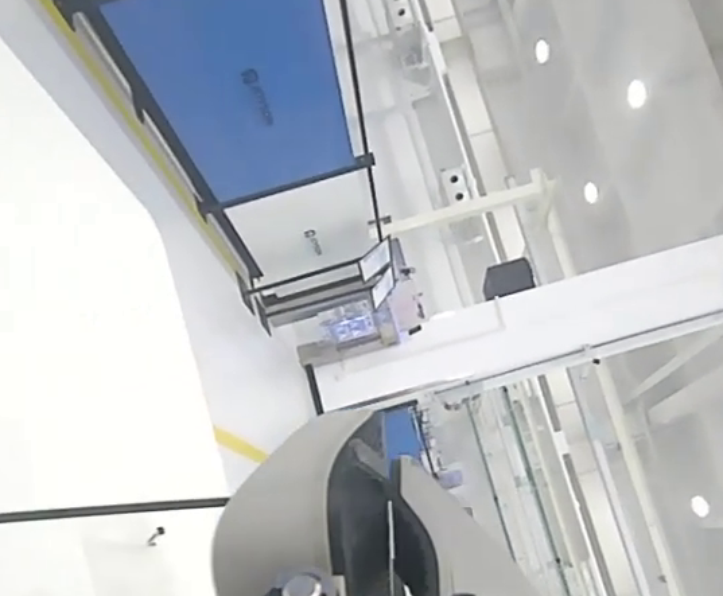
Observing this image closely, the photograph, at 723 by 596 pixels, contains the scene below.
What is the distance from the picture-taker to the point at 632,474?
4.874m

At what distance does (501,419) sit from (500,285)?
5.201ft

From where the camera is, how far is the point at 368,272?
149.06 inches

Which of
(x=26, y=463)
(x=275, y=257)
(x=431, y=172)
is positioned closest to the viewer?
(x=26, y=463)

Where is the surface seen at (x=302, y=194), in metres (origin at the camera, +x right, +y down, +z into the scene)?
(-0.294, -0.493, 3.368)

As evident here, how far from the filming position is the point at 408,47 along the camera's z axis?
6.445 m

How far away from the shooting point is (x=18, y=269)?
1.323 feet

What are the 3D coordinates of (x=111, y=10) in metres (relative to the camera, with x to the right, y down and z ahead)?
(-0.833, -0.918, 2.391)

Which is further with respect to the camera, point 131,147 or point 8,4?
point 131,147

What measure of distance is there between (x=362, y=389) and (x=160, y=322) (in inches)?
138.95

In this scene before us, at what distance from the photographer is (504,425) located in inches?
217.28

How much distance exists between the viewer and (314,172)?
10.669 ft

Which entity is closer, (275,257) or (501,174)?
(275,257)

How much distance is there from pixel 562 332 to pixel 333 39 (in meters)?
2.167

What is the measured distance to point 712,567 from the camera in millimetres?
4317

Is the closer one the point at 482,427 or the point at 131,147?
the point at 131,147

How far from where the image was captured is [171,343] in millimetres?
627

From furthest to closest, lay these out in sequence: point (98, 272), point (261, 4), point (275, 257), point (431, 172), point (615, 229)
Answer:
point (431, 172) → point (615, 229) → point (275, 257) → point (261, 4) → point (98, 272)

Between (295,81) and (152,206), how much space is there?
0.784 metres

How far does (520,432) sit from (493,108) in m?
3.117

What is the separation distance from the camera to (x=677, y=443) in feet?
15.556

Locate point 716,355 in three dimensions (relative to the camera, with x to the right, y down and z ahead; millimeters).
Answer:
(2615, 423, 4352)

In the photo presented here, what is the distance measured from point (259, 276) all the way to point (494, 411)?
279.4cm
